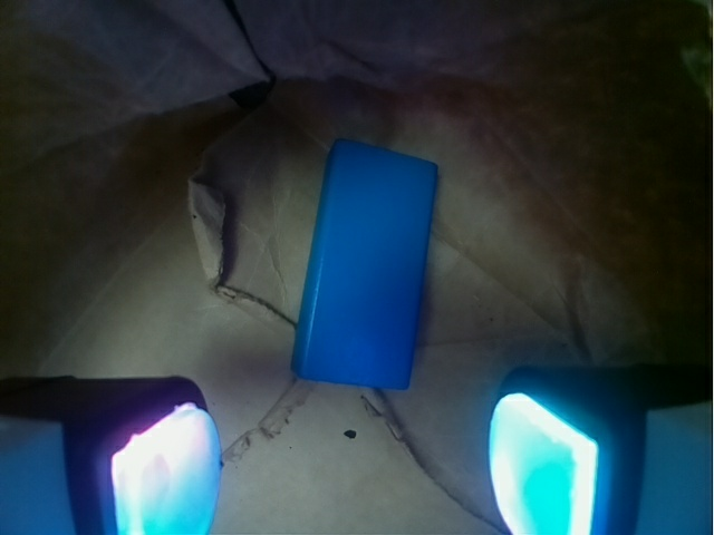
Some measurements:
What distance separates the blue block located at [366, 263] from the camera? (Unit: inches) Somewhere near 3.6 in.
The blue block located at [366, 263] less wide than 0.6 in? no
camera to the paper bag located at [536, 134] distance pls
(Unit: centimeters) 11.5 cm or so.
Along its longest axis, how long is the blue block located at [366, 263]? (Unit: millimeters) Best guess, 61 mm.
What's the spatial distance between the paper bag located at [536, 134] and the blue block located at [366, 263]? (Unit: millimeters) About 74 mm.
